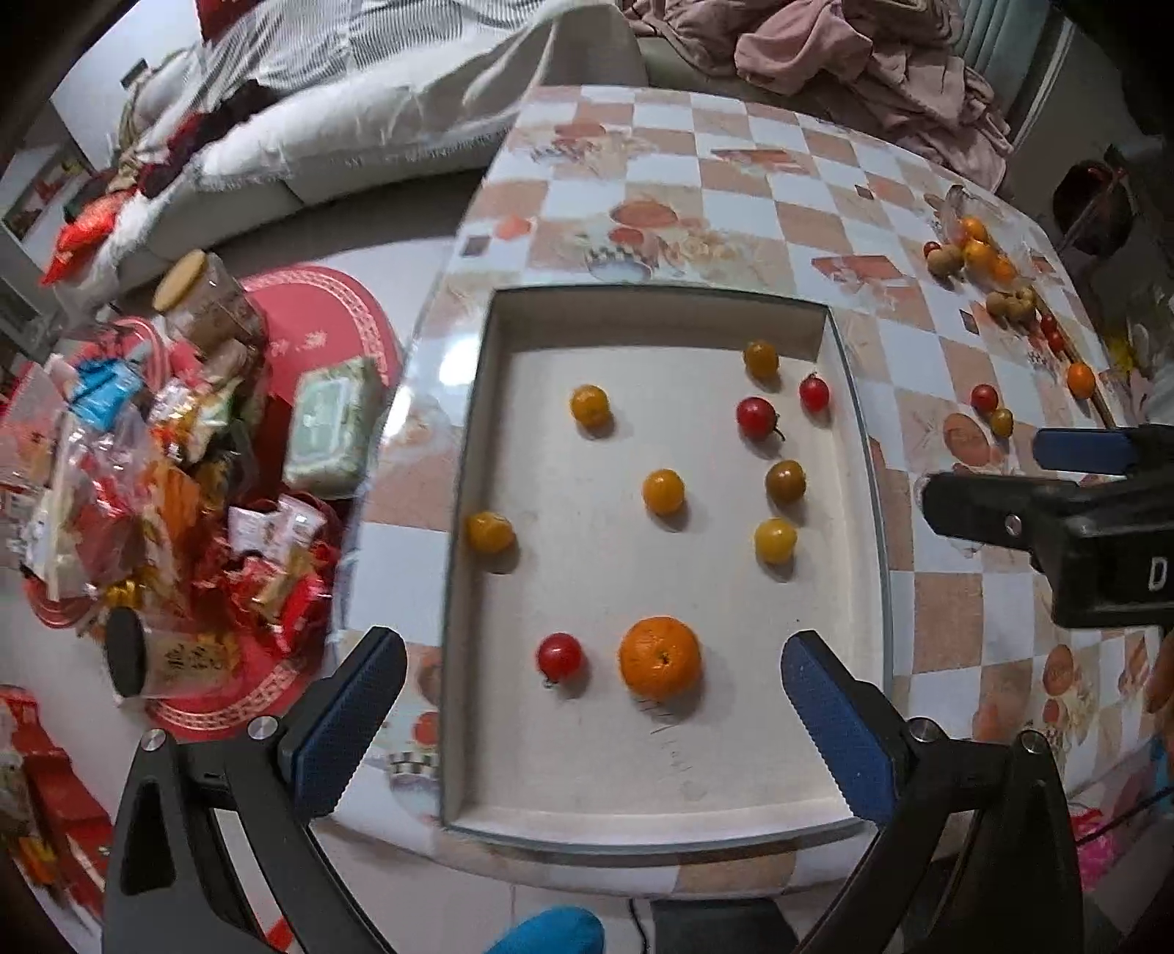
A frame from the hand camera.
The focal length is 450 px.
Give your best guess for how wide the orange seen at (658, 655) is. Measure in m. The breadth of the orange seen at (658, 655) is about 0.036 m.
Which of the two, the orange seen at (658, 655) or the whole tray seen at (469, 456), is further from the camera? Between the orange seen at (658, 655) and the whole tray seen at (469, 456), the one lying at greater depth is the whole tray.
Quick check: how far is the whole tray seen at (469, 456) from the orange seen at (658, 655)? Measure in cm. Measured in 3D, the distance from the whole tray seen at (469, 456) to the orange seen at (658, 655) is 13.0 cm.
